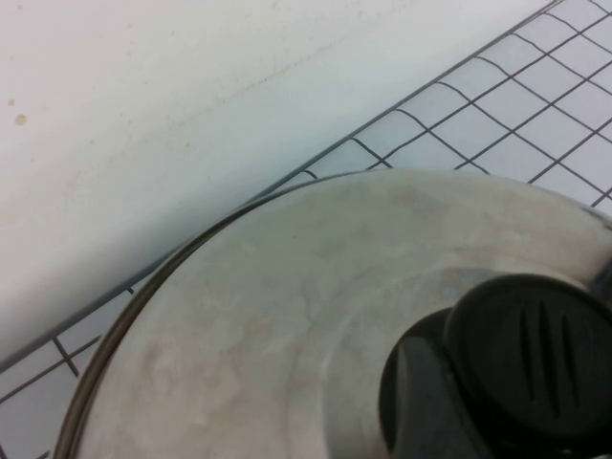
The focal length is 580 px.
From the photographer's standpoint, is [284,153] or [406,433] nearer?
[406,433]

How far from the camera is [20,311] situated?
1.074 ft

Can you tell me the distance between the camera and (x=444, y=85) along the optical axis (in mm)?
497

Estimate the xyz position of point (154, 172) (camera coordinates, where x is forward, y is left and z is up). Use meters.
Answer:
(0.332, 0.085, 0.037)

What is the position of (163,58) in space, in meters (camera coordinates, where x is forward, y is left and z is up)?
(0.287, 0.069, 0.088)

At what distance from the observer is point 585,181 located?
442mm

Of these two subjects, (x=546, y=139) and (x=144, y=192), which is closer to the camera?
(x=144, y=192)

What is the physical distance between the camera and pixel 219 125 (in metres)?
0.344

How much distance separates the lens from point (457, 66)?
1.667 feet

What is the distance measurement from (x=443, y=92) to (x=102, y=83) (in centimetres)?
31.2

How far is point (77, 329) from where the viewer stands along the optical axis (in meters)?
0.346

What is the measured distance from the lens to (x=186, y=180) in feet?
1.164

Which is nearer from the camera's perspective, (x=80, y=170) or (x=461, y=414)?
(x=461, y=414)

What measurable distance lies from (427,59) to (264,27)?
19.2cm

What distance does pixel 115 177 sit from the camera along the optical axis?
1.030 ft

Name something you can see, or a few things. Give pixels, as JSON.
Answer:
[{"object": "black knob", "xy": [535, 356]}]

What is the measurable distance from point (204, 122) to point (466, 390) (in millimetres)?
268

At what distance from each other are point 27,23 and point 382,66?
261 millimetres
